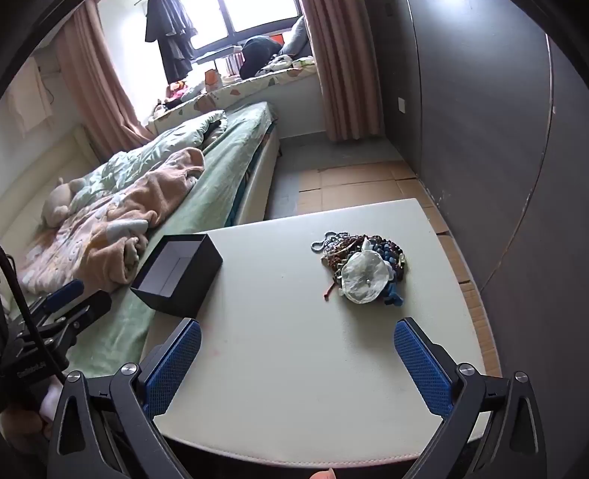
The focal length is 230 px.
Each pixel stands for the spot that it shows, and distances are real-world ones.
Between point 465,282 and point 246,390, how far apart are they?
779 millimetres

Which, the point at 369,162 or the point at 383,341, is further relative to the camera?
the point at 369,162

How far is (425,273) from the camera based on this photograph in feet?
0.821

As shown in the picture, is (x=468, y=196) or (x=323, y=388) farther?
(x=468, y=196)

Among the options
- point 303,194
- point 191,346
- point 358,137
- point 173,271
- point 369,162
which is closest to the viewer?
point 191,346

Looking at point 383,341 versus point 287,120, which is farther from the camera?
point 287,120

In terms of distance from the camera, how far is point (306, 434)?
0.522ft

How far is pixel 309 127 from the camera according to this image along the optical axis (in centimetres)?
163.8

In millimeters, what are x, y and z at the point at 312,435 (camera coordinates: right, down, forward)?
(16, 181, 158)

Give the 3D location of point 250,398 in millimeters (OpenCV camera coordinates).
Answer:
(-47, 165, 197)

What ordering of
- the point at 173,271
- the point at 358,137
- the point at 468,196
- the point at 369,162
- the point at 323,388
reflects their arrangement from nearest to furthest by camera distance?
the point at 323,388
the point at 173,271
the point at 468,196
the point at 369,162
the point at 358,137

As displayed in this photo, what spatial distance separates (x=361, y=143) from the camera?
5.132ft

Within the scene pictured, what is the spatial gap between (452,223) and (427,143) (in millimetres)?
397

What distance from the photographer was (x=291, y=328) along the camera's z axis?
249 mm

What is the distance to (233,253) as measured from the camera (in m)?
0.364

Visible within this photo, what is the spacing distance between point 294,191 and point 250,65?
47.91 inches

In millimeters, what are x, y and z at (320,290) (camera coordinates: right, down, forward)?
(32, 63, 278)

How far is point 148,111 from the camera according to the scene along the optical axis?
1.646 metres

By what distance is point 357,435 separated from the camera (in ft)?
0.485

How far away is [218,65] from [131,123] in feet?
3.563

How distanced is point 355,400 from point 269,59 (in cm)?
218.4

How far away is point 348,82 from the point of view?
4.015 ft

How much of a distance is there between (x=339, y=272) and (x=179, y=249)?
273 mm
